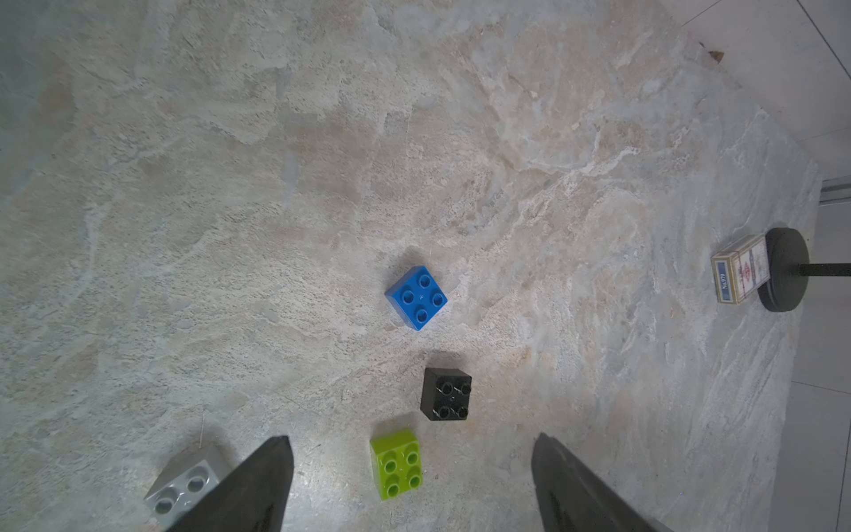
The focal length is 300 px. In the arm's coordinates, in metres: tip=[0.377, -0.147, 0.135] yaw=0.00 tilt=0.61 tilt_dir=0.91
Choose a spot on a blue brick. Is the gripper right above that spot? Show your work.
Blue brick: at (415, 296)
Going straight down, the gripper lands at: (344, 358)
Error right in the image ~ 0.044 m
Error up in the image ~ 0.040 m
Image right, in the arm's axes = (cos(yaw), sin(yaw)) = (cos(0.00), sin(0.00)) = (1.000, 0.000)
Image up, in the arm's axes = (-sin(yaw), cos(yaw)) = (0.000, 1.000)
Move = error right * image right + error up * image up = 0.044 * (1.000, 0.000) + 0.040 * (0.000, 1.000) = (0.044, 0.040) m
New position = tip + move = (0.377, -0.147) + (0.044, 0.040) = (0.421, -0.107) m
Distance to move = sqrt(0.044**2 + 0.040**2) = 0.059 m
Lined up (within 0.02 m)? 0.059 >= 0.02, so no
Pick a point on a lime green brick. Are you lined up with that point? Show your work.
Lime green brick: at (397, 466)
Going straight down, the gripper lands at: (344, 358)
Error right in the image ~ 0.033 m
Error up in the image ~ -0.068 m
Image right, in the arm's axes = (cos(yaw), sin(yaw)) = (cos(0.00), sin(0.00)) = (1.000, 0.000)
Image up, in the arm's axes = (-sin(yaw), cos(yaw)) = (0.000, 1.000)
Move = error right * image right + error up * image up = 0.033 * (1.000, 0.000) + (-0.068) * (0.000, 1.000) = (0.033, -0.068) m
New position = tip + move = (0.377, -0.147) + (0.033, -0.068) = (0.410, -0.215) m
Distance to move = sqrt(0.033**2 + (-0.068)**2) = 0.076 m
Lined up (within 0.02 m)? 0.076 >= 0.02, so no
